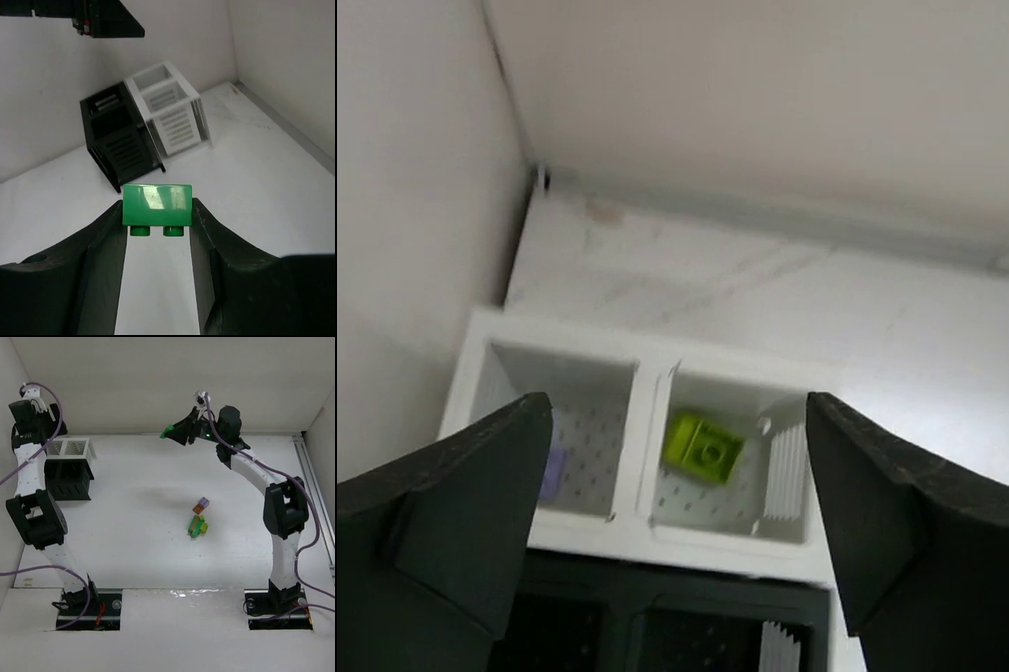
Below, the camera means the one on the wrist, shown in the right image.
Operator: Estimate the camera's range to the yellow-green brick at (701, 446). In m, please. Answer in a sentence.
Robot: Relative to the camera, the yellow-green brick at (701, 446) sits at a depth of 0.349 m.
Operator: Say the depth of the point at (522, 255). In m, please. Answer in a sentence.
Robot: The point at (522, 255) has a depth from the camera of 0.423 m.
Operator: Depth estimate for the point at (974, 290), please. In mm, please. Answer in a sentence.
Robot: The camera sees the point at (974, 290) at a depth of 441 mm.
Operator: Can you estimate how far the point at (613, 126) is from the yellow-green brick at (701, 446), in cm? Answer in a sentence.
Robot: The vector from the yellow-green brick at (701, 446) to the point at (613, 126) has a length of 23.5 cm.
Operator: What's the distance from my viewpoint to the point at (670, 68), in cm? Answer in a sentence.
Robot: The z-distance from the camera to the point at (670, 68) is 33.8 cm.
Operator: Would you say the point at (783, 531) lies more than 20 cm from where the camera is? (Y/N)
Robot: Y
